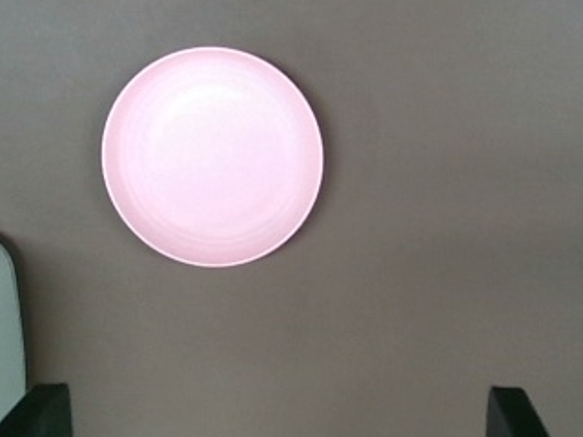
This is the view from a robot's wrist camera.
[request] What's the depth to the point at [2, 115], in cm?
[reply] roughly 66.1cm
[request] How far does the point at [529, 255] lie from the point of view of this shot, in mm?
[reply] roughly 670mm
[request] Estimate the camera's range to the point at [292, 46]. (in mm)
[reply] roughly 640mm
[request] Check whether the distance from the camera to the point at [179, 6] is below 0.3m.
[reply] no
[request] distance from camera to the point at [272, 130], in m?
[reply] roughly 0.651m
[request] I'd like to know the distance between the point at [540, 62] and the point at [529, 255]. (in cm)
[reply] roughly 18.3cm
